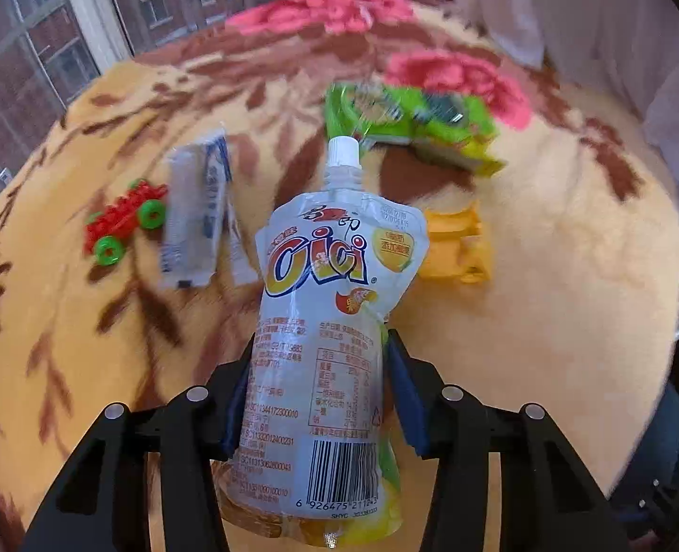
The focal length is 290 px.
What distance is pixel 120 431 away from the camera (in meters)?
0.05

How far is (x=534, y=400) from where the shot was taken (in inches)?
4.32

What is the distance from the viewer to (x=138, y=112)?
0.22m

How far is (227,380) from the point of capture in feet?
0.28

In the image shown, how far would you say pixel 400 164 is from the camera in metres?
0.20

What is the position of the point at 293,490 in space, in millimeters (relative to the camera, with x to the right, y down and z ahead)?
(-12, 59, 63)

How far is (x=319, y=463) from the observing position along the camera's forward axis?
6.9 centimetres

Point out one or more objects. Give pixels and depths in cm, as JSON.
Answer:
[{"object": "drink pouch", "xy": [331, 331], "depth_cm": 9.3}]

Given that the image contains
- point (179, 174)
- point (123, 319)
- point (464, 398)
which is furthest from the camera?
point (179, 174)

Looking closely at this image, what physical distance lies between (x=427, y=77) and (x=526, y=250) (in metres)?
0.21

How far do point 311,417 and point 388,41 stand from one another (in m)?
0.42

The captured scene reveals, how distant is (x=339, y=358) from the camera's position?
0.09 m

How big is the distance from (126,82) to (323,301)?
41.5cm

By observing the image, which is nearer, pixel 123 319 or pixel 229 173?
pixel 123 319

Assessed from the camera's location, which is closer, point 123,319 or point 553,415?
point 553,415

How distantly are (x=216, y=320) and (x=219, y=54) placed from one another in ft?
1.15

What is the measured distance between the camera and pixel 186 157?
0.16 metres

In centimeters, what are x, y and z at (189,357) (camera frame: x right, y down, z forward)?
(-8.0, 4.4, 13.7)
